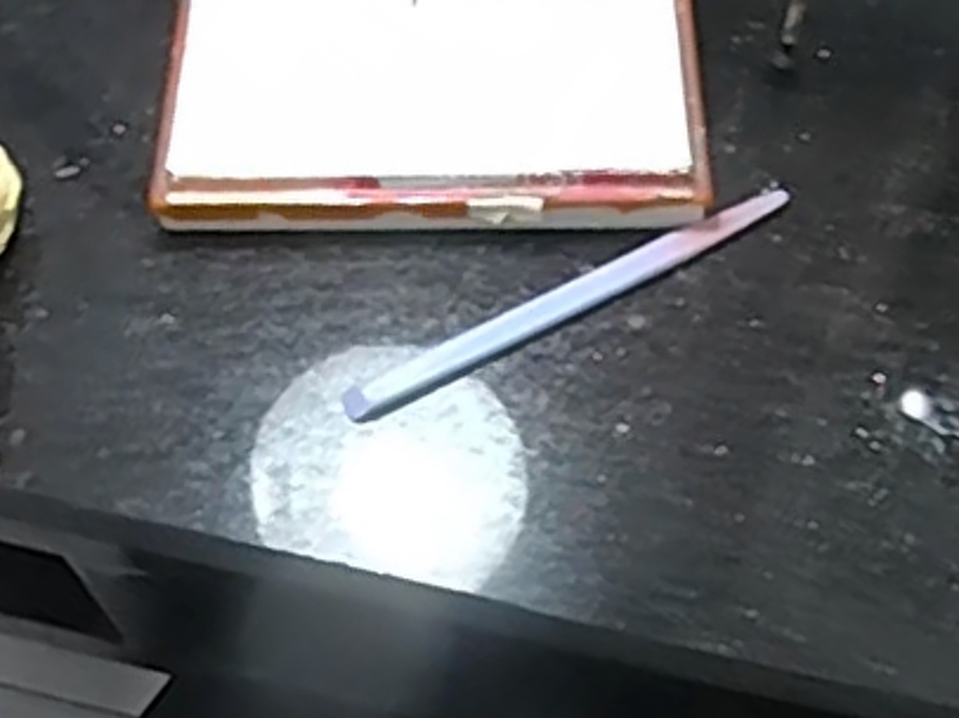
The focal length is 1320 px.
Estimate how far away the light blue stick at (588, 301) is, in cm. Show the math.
Edge pixels: (345, 416), (786, 192)
Physical size ≈ 13.7 cm
Size in the image = √((786 − 345)² + (416 − 192)²) = 495 px
Distance = focal length × physical size / size in the image = 1320 × 13.7 / 495 = 36.5 cm
